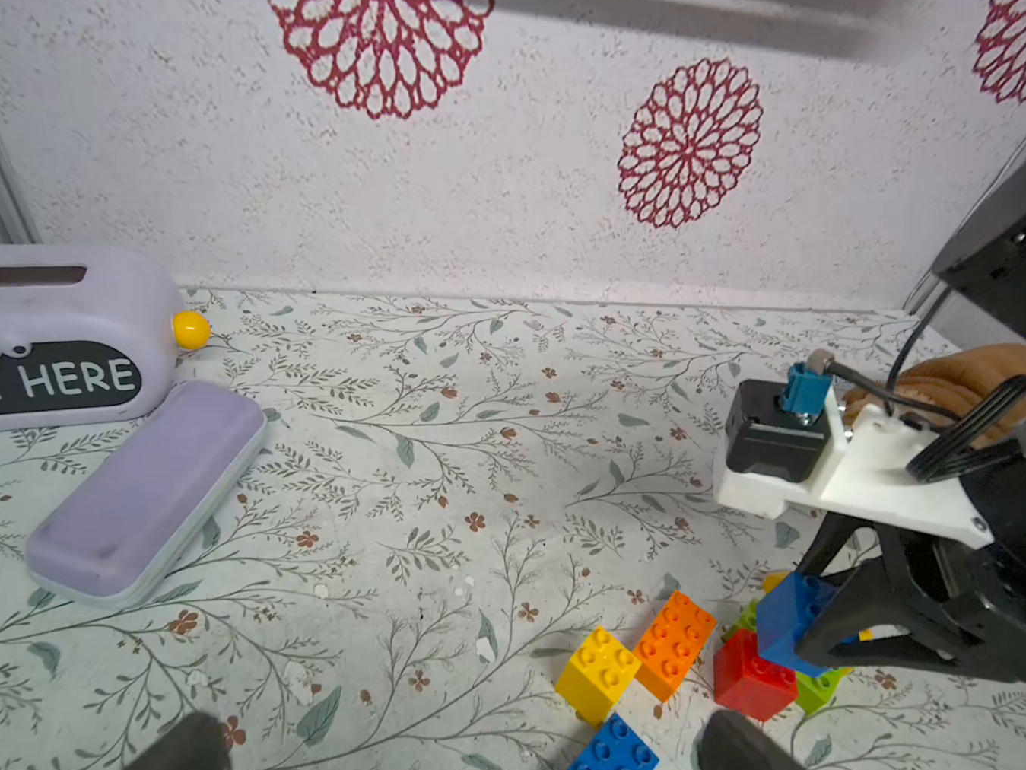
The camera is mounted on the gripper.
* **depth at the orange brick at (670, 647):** 323 mm
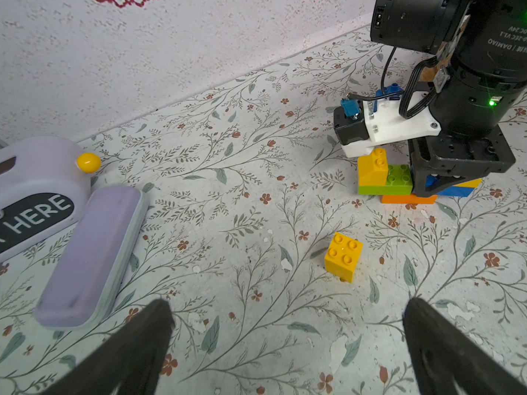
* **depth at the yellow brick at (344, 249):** 264 mm
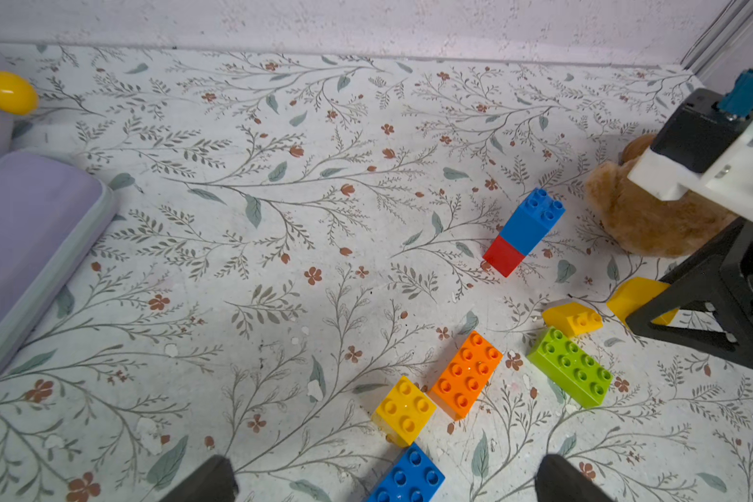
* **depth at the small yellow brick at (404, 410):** 223 mm
